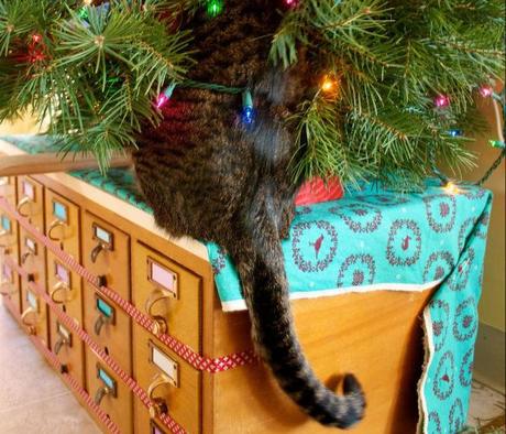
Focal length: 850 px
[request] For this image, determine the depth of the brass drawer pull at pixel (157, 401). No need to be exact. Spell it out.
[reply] one hundred twenty-two centimetres
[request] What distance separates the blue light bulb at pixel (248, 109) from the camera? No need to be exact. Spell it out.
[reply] one hundred five centimetres
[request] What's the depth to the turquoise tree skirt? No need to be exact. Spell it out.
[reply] one hundred twenty-three centimetres
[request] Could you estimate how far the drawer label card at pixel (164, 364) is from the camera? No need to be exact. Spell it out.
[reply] one hundred twenty-one centimetres
